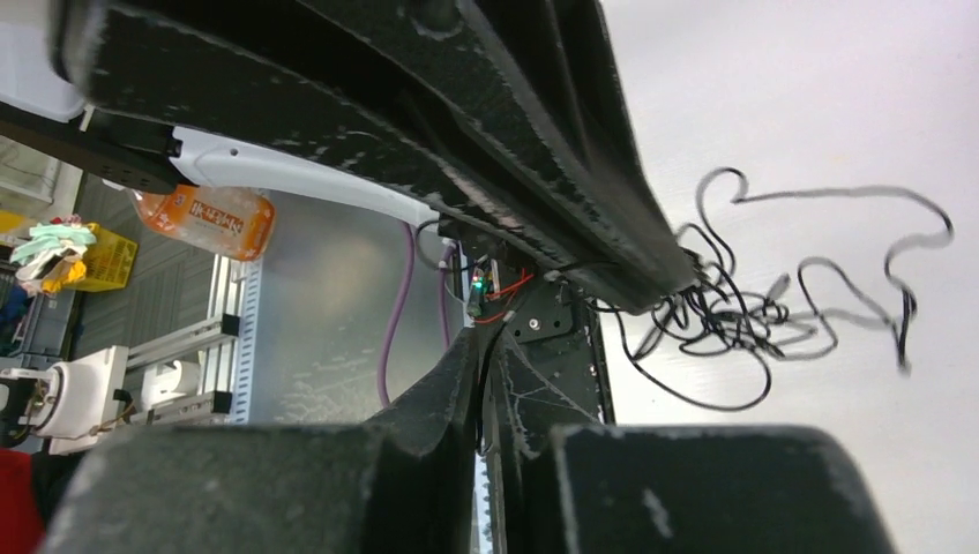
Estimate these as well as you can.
Prompt: how much do we shift the wrist sideways to center the fingers on the black wad at (739,309)
A. left: 0.197 m
B. right: 0.197 m
Response: B

Prompt: Suppose you drive the end effector forward by 0.08 m. Would you still come up short of the black wad at (739,309)?
A. Yes
B. No
Response: A

